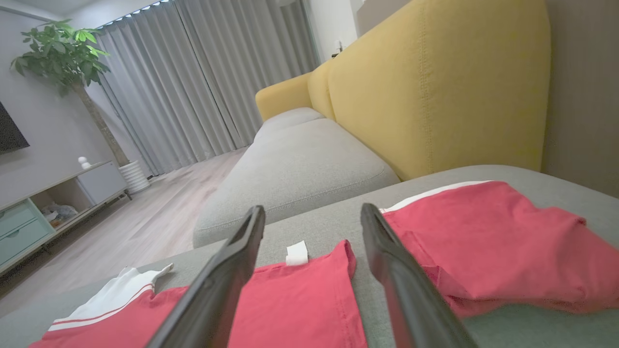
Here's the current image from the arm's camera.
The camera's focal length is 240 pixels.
[request] Is the camera closer to the surface at <80, 266> than to the surface at <183, 12>? Yes or no?
[reply] Yes
[request] depth of the surface at <372, 80>
I need it in m.
[reply] 0.69 metres
[request] From this vantage point, how far off is the surface at <130, 84> in m?
[reply] 3.13 metres
[request] Is the camera closer to the surface at <157, 95> than to the surface at <542, 253>? Yes or no?
[reply] No
[request] Give me the depth of the surface at <287, 102>. I need it in m.
[reply] 2.63 metres
[request] Roughly how far is the surface at <183, 12> from the surface at <157, 95> in the actual scene in m?
[reply] 1.11 metres
[request] Give the 3D distance separating the surface at <542, 253> and the surface at <372, 80>. I need it in m.
[reply] 0.64 metres
